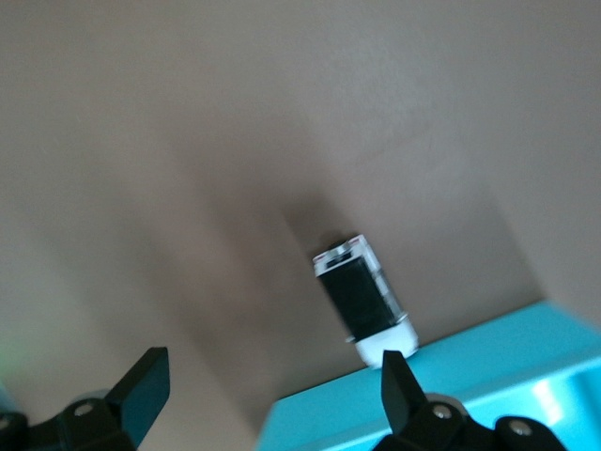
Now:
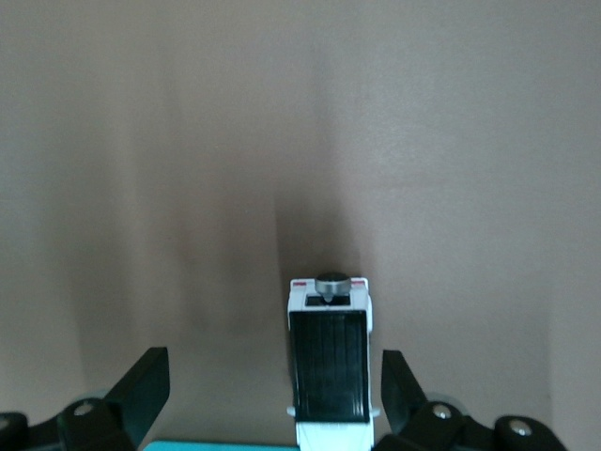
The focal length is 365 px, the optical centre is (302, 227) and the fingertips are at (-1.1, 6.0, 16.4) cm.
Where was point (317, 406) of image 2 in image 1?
[359, 327]
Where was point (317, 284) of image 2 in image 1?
[330, 252]
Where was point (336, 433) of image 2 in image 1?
[379, 339]
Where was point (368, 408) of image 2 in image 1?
[396, 315]
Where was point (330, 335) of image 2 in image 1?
[348, 280]
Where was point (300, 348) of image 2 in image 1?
[334, 296]
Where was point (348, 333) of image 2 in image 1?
[358, 273]
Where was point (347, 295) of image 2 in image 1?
[349, 252]
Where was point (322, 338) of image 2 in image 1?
[344, 284]
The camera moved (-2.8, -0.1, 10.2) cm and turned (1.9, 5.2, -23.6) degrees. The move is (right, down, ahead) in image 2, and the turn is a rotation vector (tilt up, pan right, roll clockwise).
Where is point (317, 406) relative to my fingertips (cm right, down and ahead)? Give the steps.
Same point in image 1: (359, 327)
Lens distortion: small
Without the rotation = (359, 327) rotated by (-1.9, -5.2, 23.6) degrees = (279, 347)
Disparity in y = 347 - 406 = -59 px
Pixels from centre = 347 - 227 = 120 px
Depth = (focal length * move down - pixels from centre * move ahead) / disparity = (365 * (-0.1) - 120 * 10.2) / (-59) = (-36.5 - 1224) / (-59) = -1260.5 / (-59) = 21.4 cm
Right of the camera = (x - centre x) * depth / focal length = (317 - 302) * 21.4 / 365 = 0.9 cm
Down from the camera = (y - centre y) * depth / focal length = (406 - 227) * 21.4 / 365 = 10.5 cm
Offset = (right, down, depth) - fingertips = (0.9, 10.5, 21.4) - (-1.1, 6.0, 16.4) = (2.0, 4.5, 5.0) cm
Between the fingers? no
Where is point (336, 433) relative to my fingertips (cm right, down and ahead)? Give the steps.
Same point in image 1: (379, 339)
Lens distortion: small
Without the rotation = (379, 339) rotated by (-1.9, -5.2, 23.6) degrees = (293, 366)
Disparity in y = 366 - 433 = -67 px
Pixels from centre = 366 - 227 = 139 px
Depth = (focal length * move down - pixels from centre * move ahead) / disparity = (365 * (-0.1) - 139 * 10.2) / (-67) = (-36.5 - 1417.8) / (-67) = -1454.3 / (-67) = 21.7 cm
Right of the camera ≈ 2.0 cm
Down from the camera ≈ 12.4 cm
Offset = (right, down, depth) - fingertips = (2.0, 12.4, 21.7) - (-1.1, 6.0, 16.4) = (3.1, 6.4, 5.3) cm
Between the fingers? no
